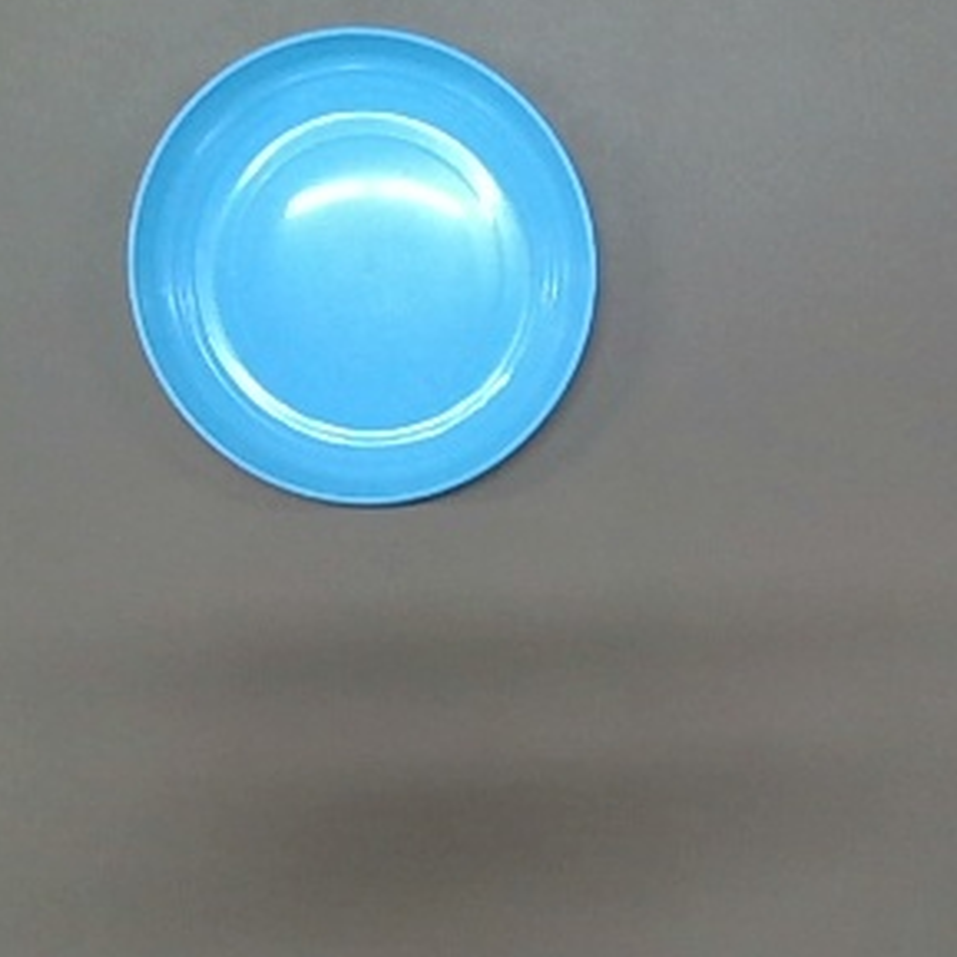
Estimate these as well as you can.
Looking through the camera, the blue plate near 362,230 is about 0.560 m away.
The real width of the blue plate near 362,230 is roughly 0.198 m.
